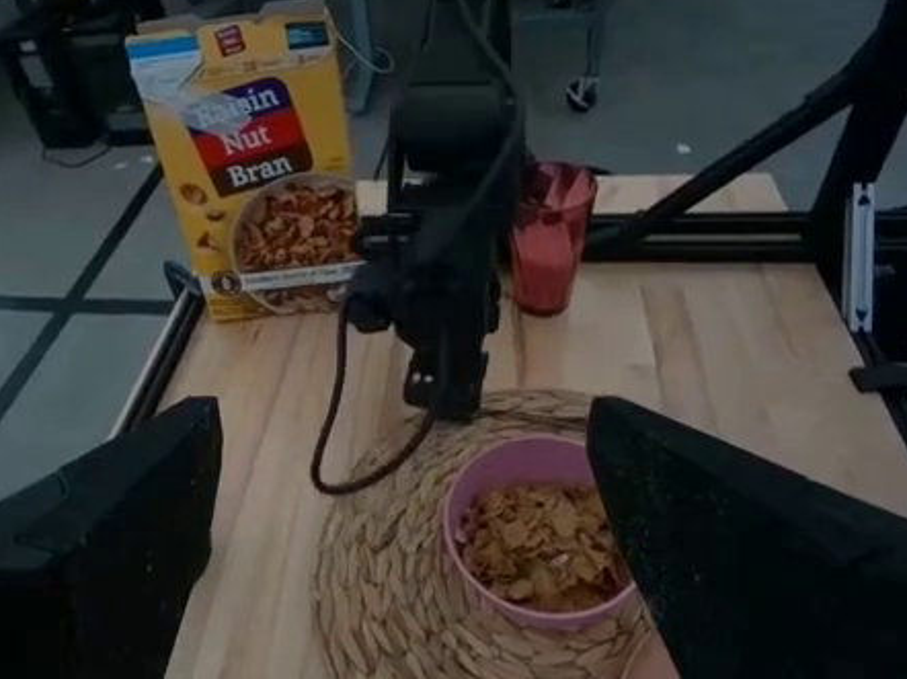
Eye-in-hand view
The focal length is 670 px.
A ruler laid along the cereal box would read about 332 millimeters.
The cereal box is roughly 196 millimeters across.
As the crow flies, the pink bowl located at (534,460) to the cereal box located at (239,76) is 447 millimeters.
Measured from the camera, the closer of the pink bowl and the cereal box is the pink bowl.
